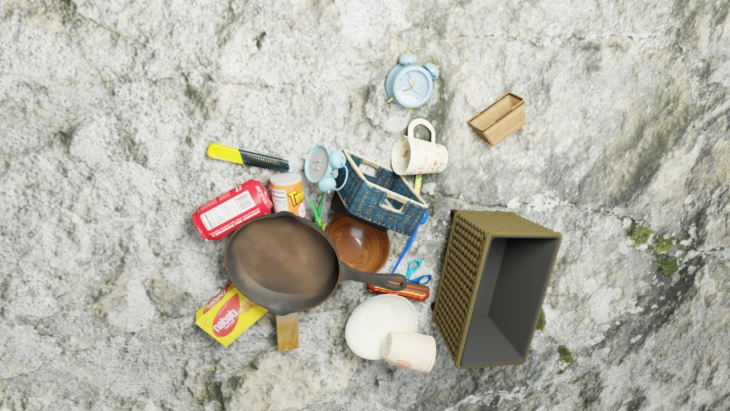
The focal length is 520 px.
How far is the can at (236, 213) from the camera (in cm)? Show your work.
Edge pixels: (197, 229), (267, 192)
Physical size across the view ~ 15.5 cm
Apparent size = sqrt((267 - 197)**2 + (229 - 192)**2) = 79 px
Distance = focal length * physical size / apparent size = 520 * 15.5 / 79 = 102.0 cm
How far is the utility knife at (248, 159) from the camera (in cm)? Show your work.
Edge pixels: (207, 149), (290, 166)
Physical size across the view ~ 16.5 cm
Apparent size = sqrt((290 - 207)**2 + (166 - 149)**2) = 85 px
Distance = focal length * physical size / apparent size = 520 * 16.5 / 85 = 100.9 cm
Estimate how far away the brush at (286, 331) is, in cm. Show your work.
Edge pixels: (286, 314), (289, 350)
Physical size across the view ~ 7.9 cm
Apparent size = sqrt((289 - 286)**2 + (350 - 314)**2) = 36 px
Distance = focal length * physical size / apparent size = 520 * 7.9 / 36 = 114.1 cm
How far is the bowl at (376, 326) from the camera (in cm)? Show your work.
Edge pixels: (345, 326), (418, 326)
Physical size across the view ~ 17.1 cm
Apparent size = 418 - 345 = 73 px
Distance = focal length * physical size / apparent size = 520 * 17.1 / 73 = 121.8 cm
